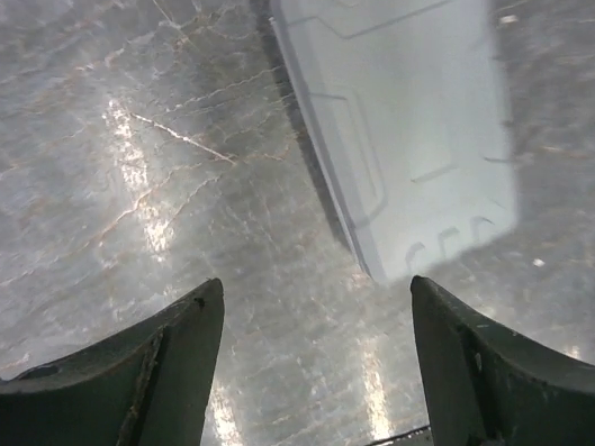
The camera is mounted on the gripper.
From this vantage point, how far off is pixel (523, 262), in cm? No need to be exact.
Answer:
37 cm
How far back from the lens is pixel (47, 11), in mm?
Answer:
247 mm
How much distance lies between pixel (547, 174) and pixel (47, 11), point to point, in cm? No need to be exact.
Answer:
36 cm
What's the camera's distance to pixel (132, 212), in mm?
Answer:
292 mm
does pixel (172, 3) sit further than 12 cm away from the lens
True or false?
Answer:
true
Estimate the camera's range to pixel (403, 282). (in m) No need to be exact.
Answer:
0.35 m
